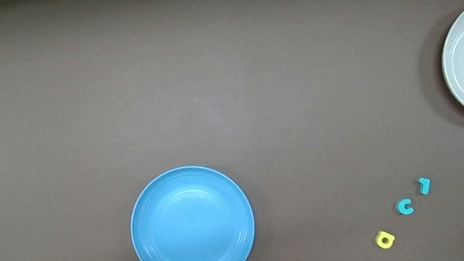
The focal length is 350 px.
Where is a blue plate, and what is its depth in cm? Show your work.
Location: (193, 219)
Endpoints: (131, 227), (253, 227)
Size in pixels = 253 − 131 = 122 px
True size ≈ 19.6 cm
Depth = focal length × true size / size in pixels = 350 × 19.6 / 122 = 56.2 cm
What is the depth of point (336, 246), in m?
0.571
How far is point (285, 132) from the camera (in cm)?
57.2
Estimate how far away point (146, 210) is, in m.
0.571
